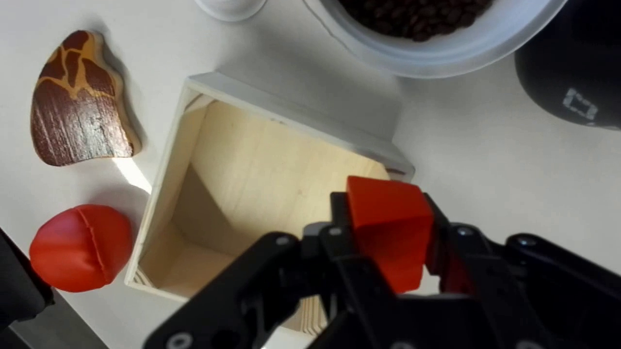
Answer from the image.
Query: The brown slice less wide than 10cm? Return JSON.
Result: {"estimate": true}
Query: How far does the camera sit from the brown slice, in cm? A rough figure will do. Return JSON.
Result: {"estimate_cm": 23}
